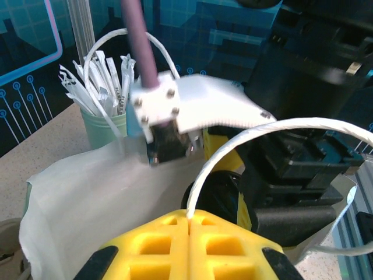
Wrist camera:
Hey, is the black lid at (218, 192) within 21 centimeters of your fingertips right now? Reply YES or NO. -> YES.
